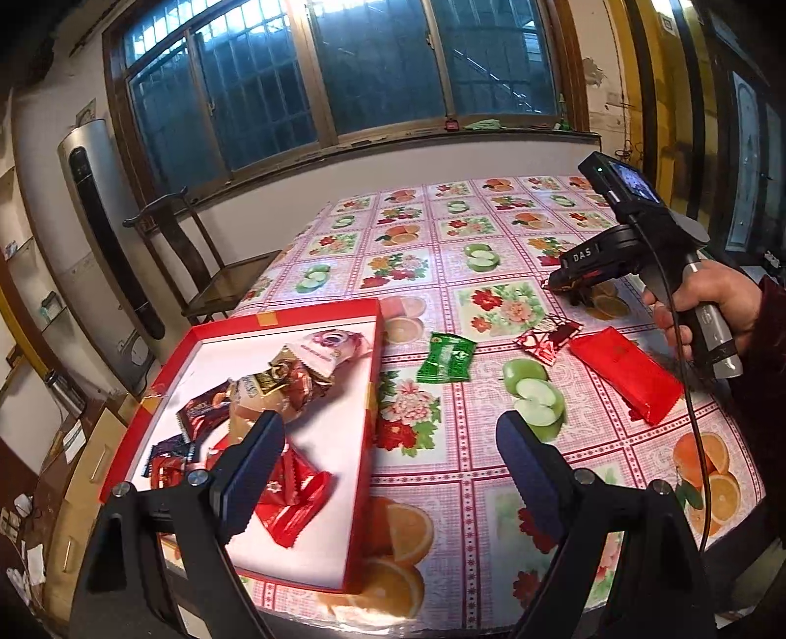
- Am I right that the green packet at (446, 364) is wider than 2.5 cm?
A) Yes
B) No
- A
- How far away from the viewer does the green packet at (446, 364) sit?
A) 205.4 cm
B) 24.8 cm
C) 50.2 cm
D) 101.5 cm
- B
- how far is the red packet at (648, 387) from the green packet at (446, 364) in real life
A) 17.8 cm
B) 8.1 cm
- A
